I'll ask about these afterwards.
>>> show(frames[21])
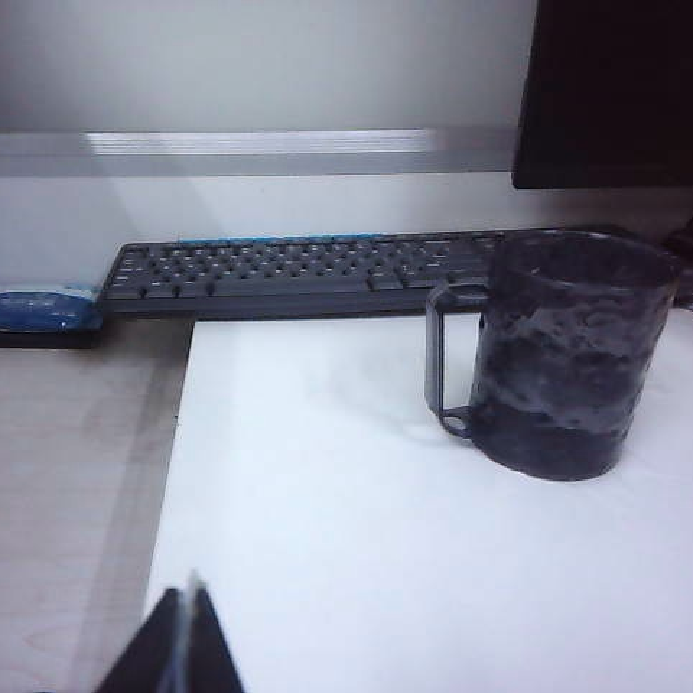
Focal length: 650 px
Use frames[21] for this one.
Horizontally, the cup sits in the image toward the right.
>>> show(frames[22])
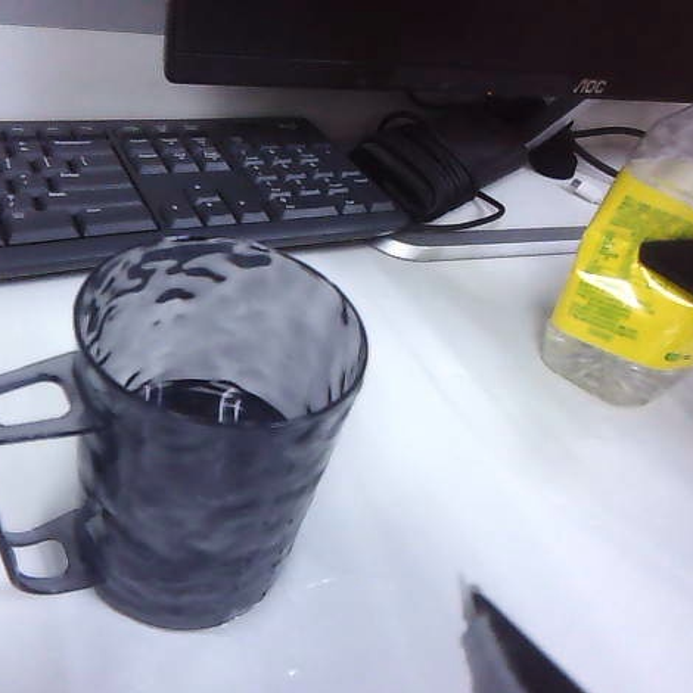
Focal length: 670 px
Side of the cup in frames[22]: left.
